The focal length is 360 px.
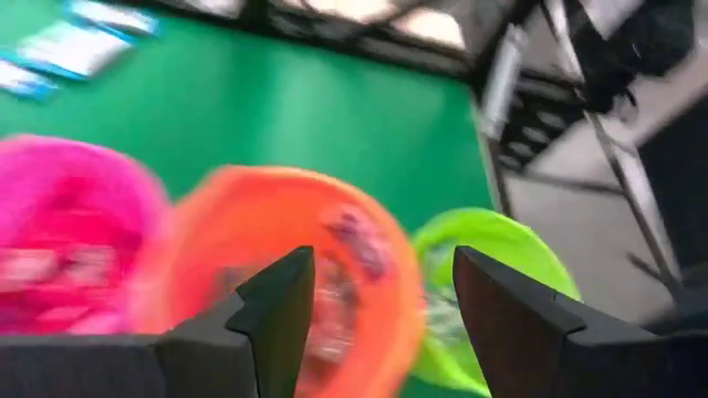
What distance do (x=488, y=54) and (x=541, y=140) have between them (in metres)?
0.230

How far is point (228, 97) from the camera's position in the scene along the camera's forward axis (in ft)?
1.442

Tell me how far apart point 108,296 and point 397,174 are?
1.054 feet

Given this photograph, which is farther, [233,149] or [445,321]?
[233,149]

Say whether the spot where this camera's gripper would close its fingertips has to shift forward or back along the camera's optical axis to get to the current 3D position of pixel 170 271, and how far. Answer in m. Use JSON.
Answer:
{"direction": "forward", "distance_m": 0.103}

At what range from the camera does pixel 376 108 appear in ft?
1.633

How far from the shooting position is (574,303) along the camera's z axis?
6.9cm

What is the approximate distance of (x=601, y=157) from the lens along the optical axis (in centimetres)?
198.9

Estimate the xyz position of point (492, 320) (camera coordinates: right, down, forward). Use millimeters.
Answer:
(31, 27, 82)

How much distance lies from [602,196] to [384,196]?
6.116 ft

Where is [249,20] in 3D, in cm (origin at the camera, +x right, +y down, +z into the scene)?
(-14.9, -25.4, 49.6)

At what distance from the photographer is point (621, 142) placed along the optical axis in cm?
210.9

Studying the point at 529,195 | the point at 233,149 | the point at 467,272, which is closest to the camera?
the point at 467,272

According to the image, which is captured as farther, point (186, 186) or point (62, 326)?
point (186, 186)

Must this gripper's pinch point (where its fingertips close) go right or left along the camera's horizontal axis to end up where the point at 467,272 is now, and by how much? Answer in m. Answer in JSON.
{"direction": "right", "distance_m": 0.019}

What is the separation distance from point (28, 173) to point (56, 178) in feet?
0.051

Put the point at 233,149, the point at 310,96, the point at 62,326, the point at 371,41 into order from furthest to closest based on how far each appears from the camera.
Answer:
the point at 371,41 > the point at 310,96 > the point at 233,149 > the point at 62,326

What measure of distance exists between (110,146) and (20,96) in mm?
106

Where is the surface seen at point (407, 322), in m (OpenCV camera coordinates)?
(0.032, 0.076, 0.226)

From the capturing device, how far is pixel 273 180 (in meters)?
0.248

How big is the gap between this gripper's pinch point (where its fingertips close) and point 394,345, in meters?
0.137

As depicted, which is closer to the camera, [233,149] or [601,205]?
[233,149]

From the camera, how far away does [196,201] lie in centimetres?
22.2

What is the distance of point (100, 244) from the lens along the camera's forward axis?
0.258m

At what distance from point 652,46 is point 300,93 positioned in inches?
21.14

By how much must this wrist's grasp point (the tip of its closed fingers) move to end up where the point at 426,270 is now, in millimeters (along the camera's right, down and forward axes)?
(57, 46, 234)

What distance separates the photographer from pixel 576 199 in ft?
5.798
